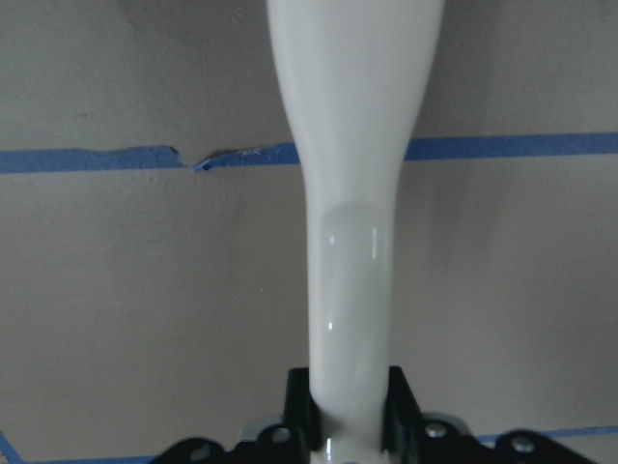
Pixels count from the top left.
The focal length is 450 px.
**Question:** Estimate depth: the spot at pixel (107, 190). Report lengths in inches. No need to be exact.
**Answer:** Depth: 7 inches.

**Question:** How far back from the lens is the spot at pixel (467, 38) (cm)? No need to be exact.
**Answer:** Close to 16 centimeters.

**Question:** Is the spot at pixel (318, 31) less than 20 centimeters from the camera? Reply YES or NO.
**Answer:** YES.

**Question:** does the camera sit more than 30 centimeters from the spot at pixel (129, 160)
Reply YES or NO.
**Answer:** NO.

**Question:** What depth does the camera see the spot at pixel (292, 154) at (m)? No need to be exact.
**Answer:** Roughly 0.18 meters from the viewpoint.

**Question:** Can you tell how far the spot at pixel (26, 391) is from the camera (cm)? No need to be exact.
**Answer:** I'd estimate 27 centimeters.

